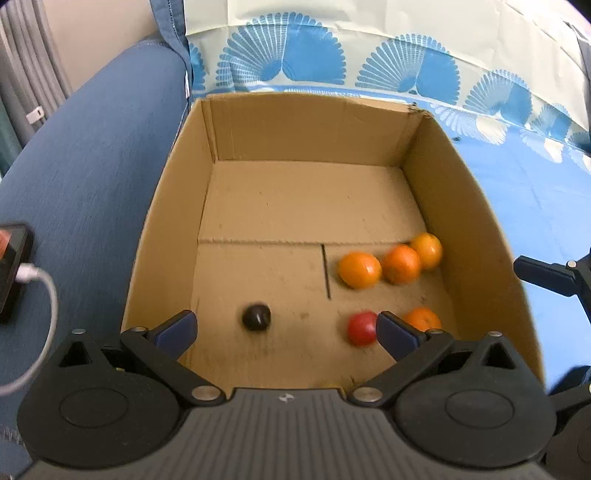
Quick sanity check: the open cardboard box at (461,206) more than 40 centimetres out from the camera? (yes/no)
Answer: No
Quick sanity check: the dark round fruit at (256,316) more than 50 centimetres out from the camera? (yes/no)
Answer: No
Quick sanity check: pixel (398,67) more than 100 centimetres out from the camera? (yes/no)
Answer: No
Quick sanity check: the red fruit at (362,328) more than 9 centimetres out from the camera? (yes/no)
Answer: Yes
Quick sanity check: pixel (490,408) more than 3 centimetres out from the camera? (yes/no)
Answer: Yes
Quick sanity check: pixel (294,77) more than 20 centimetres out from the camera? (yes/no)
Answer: Yes
